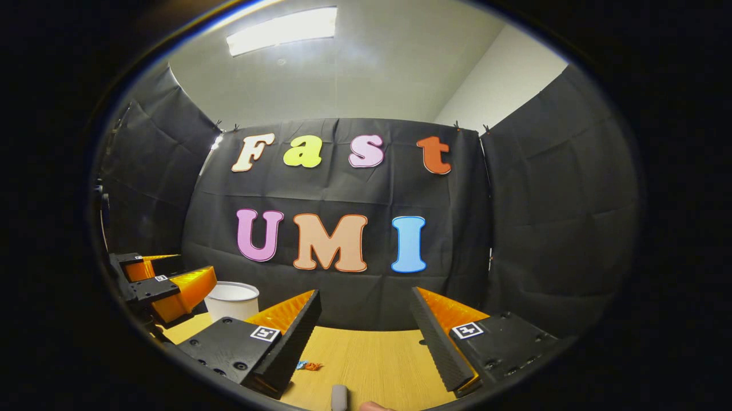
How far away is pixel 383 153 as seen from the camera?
3.071 feet

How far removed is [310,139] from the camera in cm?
96.5

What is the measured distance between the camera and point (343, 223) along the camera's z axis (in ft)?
2.687

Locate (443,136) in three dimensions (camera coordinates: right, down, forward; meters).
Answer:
(0.488, -0.537, 1.011)

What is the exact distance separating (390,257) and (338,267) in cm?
23.4

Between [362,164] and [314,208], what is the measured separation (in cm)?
35.0

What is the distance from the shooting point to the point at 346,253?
0.785m

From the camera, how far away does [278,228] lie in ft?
2.653

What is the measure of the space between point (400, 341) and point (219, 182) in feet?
4.615

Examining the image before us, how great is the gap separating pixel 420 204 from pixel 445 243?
0.251 metres

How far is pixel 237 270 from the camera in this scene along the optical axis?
738mm

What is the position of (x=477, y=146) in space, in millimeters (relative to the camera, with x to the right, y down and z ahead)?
(745, -489, 1007)

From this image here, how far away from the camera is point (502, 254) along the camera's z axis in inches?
29.11

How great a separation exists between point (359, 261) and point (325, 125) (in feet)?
2.991

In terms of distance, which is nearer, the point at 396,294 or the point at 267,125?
the point at 396,294

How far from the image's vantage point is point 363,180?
88.6 centimetres

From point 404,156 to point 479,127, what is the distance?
87.0 cm

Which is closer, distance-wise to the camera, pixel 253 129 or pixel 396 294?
pixel 396 294

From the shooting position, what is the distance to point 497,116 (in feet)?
3.051

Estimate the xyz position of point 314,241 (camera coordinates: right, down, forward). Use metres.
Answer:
(-0.239, 0.160, 0.793)
